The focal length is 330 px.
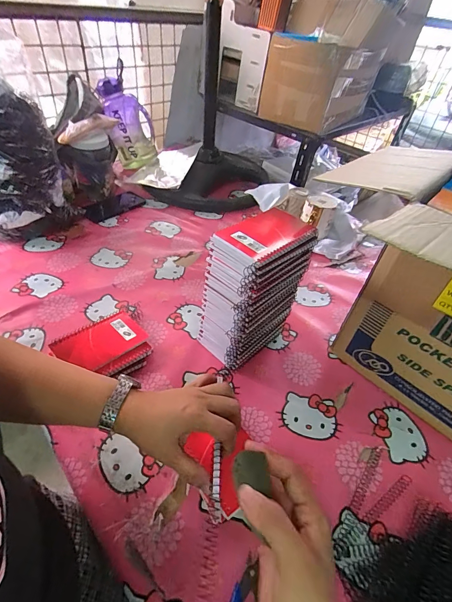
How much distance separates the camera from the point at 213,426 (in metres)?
0.341

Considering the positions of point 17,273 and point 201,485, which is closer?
point 201,485

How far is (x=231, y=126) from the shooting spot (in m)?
1.358

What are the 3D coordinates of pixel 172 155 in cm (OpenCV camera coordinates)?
(-18.7, -50.2, 111.0)

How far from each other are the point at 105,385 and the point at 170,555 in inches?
7.80

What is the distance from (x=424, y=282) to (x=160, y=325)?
415 millimetres

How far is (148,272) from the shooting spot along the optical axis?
69.6 cm

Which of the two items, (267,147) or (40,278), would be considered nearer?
(40,278)

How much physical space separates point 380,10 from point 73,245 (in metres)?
1.016

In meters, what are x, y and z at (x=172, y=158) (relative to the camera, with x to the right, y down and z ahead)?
(-0.185, -0.491, 1.108)

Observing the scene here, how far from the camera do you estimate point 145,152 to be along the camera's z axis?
102.2 centimetres

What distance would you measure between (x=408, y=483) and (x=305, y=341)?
251 mm

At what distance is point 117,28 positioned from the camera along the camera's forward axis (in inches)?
35.56

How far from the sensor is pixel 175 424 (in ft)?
1.110

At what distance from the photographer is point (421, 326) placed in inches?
17.37

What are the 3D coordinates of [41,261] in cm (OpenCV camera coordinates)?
(-39.5, -8.6, 68.8)

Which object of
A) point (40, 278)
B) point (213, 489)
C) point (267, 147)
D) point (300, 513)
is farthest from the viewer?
point (267, 147)

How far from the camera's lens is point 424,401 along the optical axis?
19.18 inches

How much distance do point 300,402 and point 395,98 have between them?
1.392 m

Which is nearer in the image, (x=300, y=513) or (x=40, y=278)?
(x=300, y=513)

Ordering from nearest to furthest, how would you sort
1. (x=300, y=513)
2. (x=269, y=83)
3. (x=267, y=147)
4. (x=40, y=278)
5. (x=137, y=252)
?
(x=300, y=513) < (x=40, y=278) < (x=137, y=252) < (x=269, y=83) < (x=267, y=147)

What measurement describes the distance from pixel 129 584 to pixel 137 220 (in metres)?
0.715

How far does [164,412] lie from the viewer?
1.124ft
